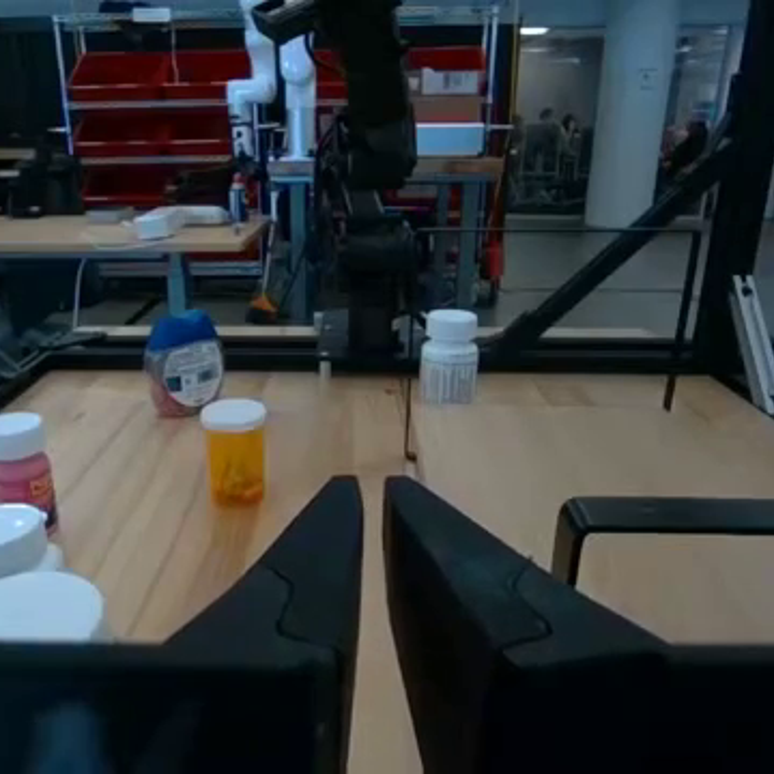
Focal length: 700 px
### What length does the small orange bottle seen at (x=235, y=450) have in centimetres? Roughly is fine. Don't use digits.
Seven centimetres

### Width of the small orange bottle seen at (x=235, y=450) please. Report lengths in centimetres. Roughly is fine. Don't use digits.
Four centimetres

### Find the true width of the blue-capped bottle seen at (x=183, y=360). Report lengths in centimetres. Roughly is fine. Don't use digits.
Seven centimetres

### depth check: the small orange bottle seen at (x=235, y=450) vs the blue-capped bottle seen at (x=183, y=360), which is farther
The blue-capped bottle

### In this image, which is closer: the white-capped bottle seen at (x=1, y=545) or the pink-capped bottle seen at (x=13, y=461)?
The white-capped bottle

